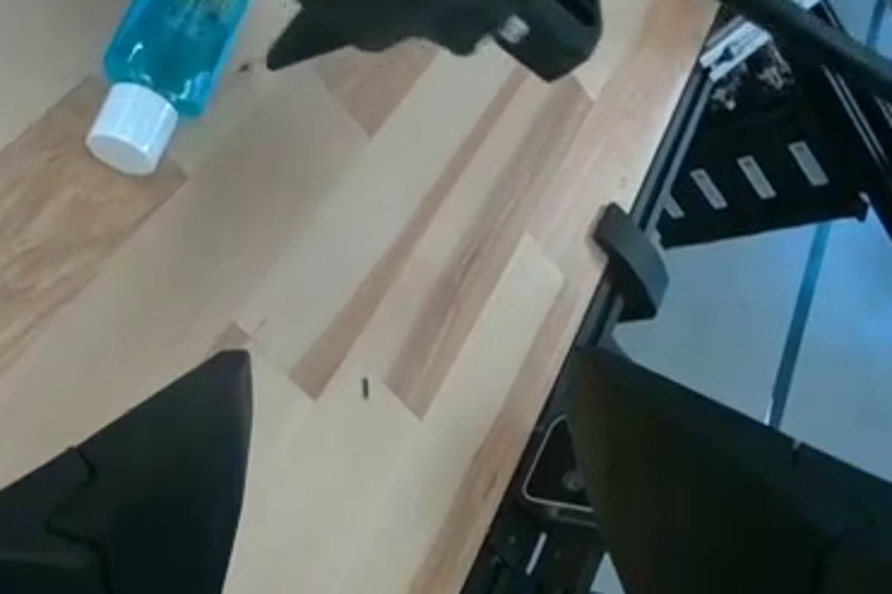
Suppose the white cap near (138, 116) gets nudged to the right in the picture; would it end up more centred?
yes
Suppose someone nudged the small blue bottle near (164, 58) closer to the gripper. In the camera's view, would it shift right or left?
right
